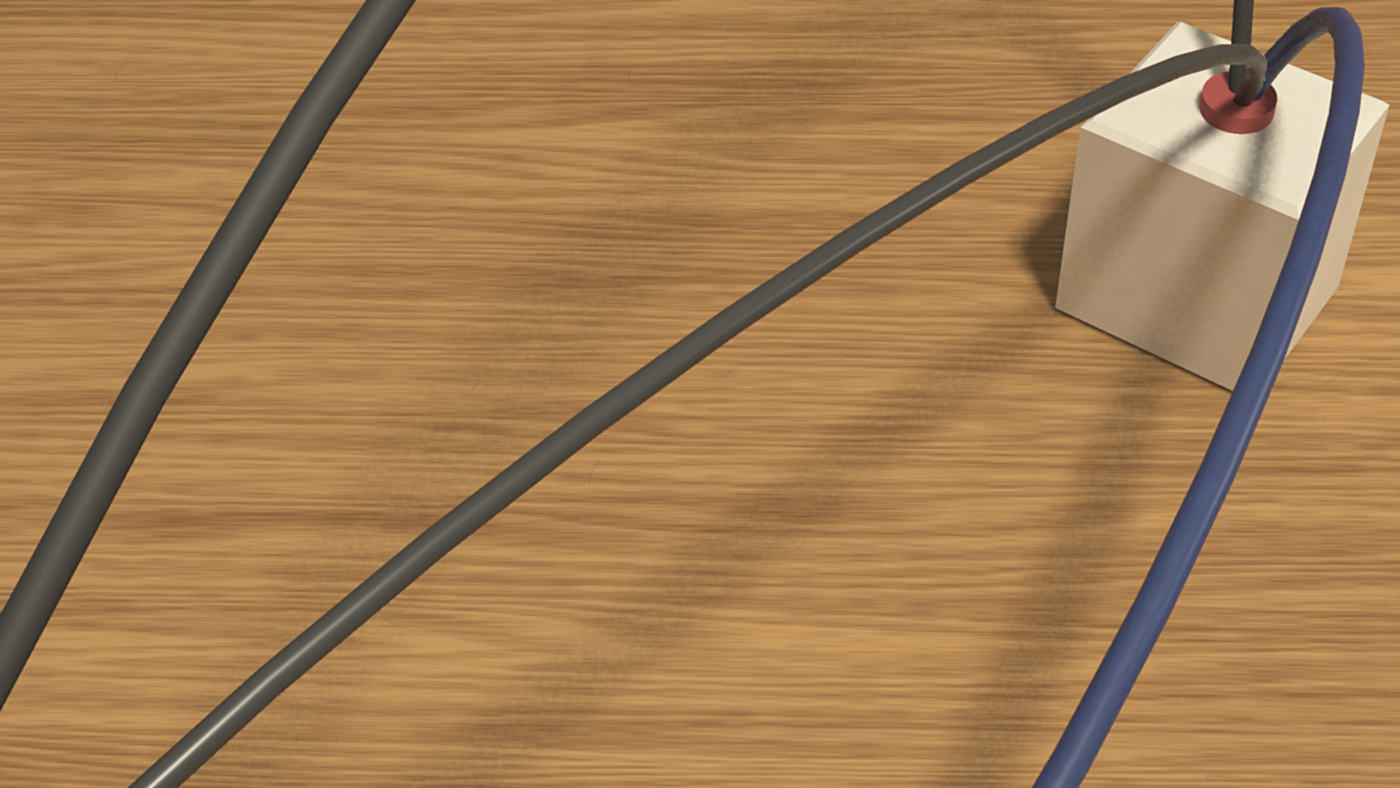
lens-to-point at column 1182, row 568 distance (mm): 334
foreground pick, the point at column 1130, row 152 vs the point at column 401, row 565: point at column 401, row 565
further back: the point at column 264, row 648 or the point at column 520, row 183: point at column 520, row 183
